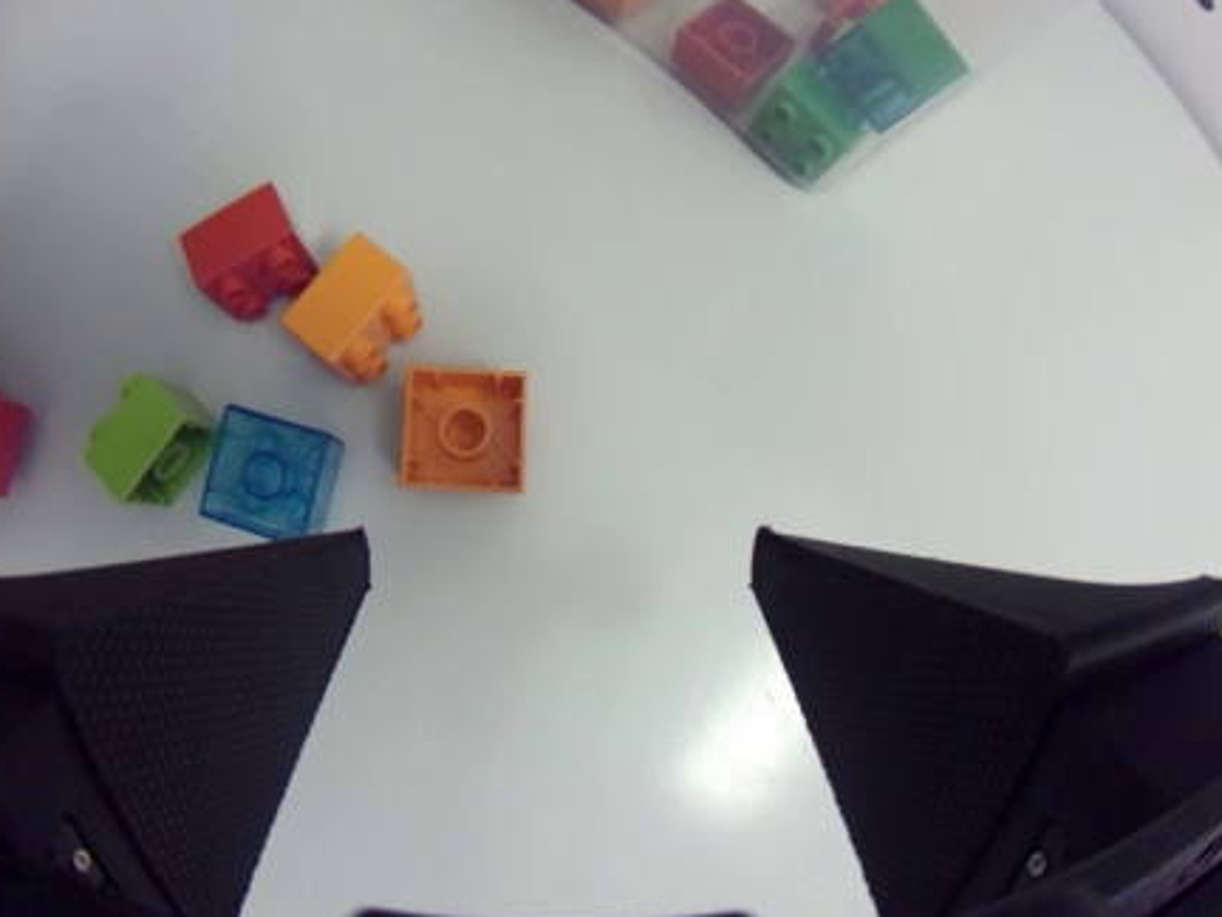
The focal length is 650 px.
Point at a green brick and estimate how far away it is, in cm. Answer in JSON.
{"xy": [804, 131], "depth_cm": 18.8}
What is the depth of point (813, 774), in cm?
17.4
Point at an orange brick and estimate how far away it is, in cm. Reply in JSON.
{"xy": [352, 315], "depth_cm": 15.6}
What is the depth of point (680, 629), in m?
0.180
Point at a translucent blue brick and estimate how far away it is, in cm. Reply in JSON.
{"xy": [270, 485], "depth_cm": 15.5}
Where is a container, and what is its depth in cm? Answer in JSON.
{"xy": [824, 15], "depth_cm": 14.3}
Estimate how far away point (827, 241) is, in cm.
21.3
